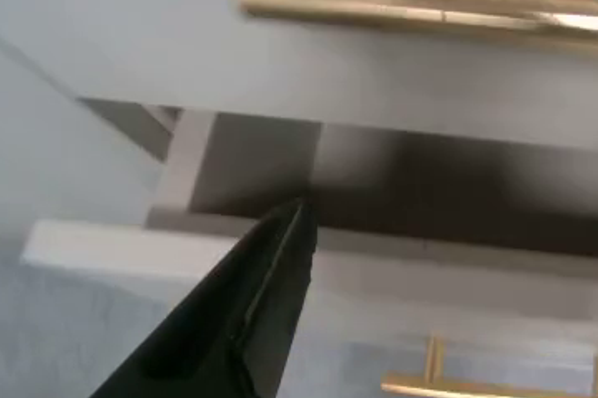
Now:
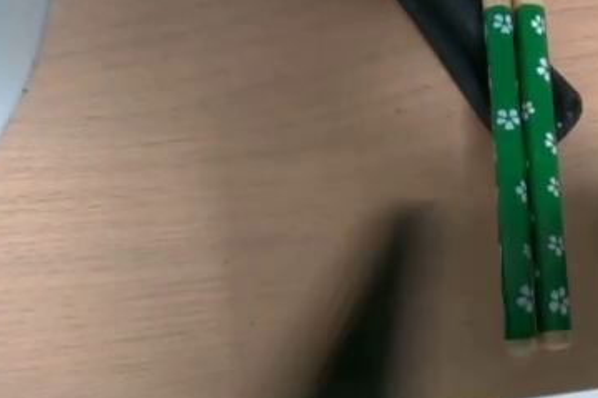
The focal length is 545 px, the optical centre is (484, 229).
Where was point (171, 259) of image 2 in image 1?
out of view
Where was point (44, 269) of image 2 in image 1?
out of view
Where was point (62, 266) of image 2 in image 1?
out of view
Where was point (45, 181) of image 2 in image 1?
out of view
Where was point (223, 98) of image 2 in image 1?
out of view
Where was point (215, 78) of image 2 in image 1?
out of view
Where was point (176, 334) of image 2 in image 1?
out of view
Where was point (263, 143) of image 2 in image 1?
out of view
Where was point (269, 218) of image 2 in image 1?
out of view
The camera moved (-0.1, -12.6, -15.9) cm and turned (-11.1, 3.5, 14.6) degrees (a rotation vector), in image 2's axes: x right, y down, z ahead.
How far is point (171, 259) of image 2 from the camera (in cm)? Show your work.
Match in image 1: out of view, so can't triangulate
Depth by eye ~ 14.0 cm
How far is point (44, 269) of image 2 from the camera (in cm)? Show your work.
Match in image 1: out of view, so can't triangulate
Depth by eye ~ 14.0 cm
